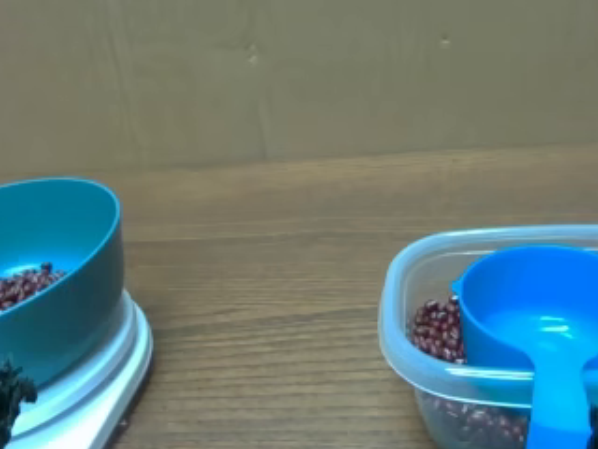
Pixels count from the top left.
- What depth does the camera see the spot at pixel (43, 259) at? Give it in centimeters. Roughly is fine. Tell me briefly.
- The spot at pixel (43, 259) sits 42 centimeters from the camera.
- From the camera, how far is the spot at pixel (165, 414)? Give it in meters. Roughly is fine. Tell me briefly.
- The camera sees the spot at pixel (165, 414) at a depth of 0.36 meters.
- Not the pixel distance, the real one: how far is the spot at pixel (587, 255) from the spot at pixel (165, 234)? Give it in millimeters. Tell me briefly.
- Straight-line distance, the spot at pixel (587, 255) to the spot at pixel (165, 234): 355 millimeters.
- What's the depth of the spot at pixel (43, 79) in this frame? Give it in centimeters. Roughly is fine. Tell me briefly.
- Along the camera's viewing axis, the spot at pixel (43, 79) is 66 centimeters out.
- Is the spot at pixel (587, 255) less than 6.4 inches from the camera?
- Nope.
